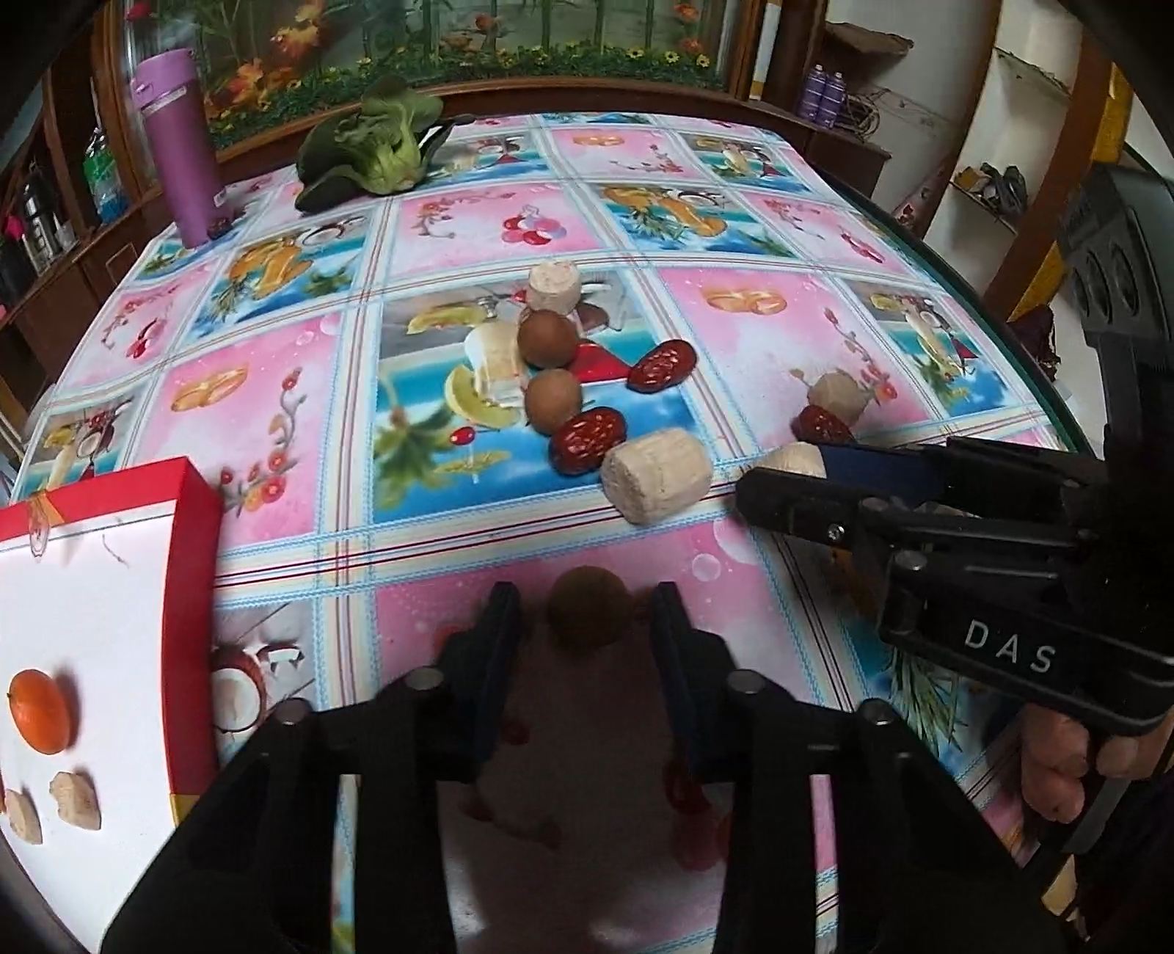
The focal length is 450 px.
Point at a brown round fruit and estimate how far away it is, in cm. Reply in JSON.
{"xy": [588, 604], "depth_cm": 11.0}
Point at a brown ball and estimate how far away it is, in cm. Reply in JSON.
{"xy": [552, 392], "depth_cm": 14.4}
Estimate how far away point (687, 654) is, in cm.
8.9
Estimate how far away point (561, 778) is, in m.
0.098
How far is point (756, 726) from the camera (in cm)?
6.5
